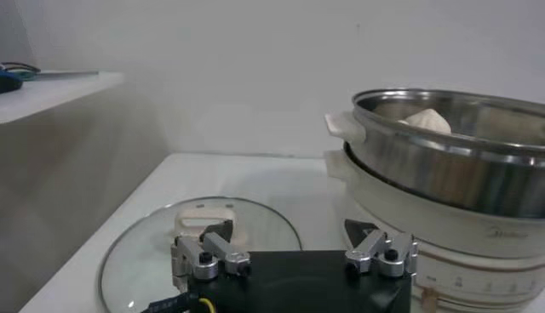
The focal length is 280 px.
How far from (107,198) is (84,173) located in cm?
9.3

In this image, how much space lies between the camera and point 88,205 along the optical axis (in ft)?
2.727

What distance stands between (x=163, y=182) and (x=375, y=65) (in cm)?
54.0

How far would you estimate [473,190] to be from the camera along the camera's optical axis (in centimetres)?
26.4

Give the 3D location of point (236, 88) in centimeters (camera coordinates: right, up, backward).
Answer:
(-9.4, 17.0, -67.5)

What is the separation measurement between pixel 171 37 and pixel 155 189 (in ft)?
1.125

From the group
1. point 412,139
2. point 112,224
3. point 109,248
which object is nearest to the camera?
point 412,139

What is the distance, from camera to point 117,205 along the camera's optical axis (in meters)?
0.828

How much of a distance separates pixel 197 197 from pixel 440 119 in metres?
0.448

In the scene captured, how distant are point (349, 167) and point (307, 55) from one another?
1.193 ft

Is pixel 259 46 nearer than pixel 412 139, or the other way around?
pixel 412 139

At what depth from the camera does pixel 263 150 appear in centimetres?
73.9

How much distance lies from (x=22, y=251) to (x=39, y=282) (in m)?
0.146

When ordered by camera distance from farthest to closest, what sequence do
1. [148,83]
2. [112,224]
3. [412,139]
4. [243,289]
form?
[148,83], [112,224], [412,139], [243,289]

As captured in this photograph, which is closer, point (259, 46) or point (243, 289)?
point (243, 289)

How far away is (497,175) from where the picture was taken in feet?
0.825

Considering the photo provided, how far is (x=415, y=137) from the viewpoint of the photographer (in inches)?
11.01

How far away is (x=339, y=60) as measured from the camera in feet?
2.093

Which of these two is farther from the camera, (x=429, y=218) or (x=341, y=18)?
(x=341, y=18)

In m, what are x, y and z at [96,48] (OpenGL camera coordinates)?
(-0.419, 0.258, -0.649)

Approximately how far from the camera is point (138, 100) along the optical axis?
0.696 metres

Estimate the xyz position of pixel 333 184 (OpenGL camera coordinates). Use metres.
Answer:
(0.128, -0.055, -0.617)

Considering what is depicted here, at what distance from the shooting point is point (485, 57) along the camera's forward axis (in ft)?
2.042
